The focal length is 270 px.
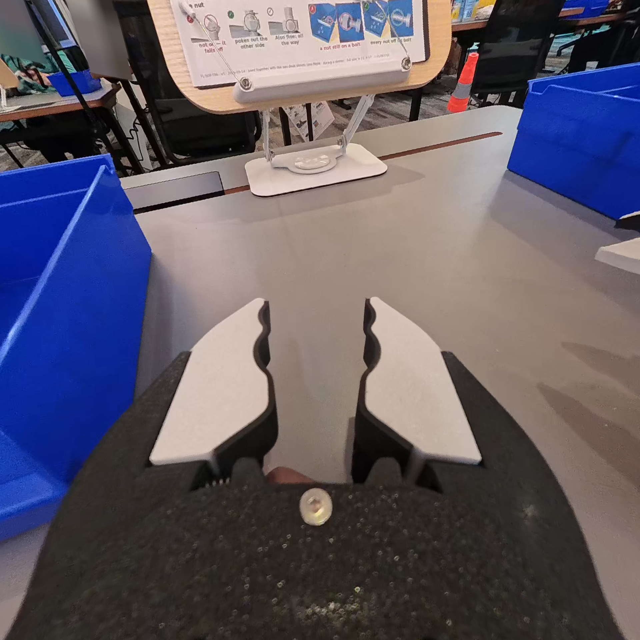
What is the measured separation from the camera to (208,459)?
0.199ft

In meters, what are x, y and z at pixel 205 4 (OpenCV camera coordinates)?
(-0.119, -0.328, 0.279)

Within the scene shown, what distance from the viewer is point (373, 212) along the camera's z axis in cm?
35.6

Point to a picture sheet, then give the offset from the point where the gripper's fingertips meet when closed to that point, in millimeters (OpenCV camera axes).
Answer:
(301, 45), offset (-20, -303, 162)

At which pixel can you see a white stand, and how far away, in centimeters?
[315,169], 44.5 centimeters

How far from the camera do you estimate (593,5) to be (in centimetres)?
210.8

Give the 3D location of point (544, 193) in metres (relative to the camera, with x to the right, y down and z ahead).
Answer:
(0.297, -0.167, 0.355)

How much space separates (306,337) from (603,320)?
0.239 m

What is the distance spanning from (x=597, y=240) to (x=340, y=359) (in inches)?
12.11

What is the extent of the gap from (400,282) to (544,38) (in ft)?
9.926

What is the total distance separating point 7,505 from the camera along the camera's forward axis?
11.4cm

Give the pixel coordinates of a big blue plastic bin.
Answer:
(52, 311)

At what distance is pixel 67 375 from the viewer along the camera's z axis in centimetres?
13.3

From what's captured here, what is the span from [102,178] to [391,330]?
0.906 ft

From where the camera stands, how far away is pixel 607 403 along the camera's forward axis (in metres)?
0.173

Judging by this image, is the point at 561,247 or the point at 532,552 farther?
the point at 561,247

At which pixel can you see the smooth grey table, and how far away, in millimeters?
[398,263], 282 millimeters

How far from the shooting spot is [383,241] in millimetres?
310

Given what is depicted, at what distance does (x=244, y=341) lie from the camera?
9.6 centimetres

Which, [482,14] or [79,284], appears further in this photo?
[482,14]

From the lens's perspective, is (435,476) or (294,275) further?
(294,275)
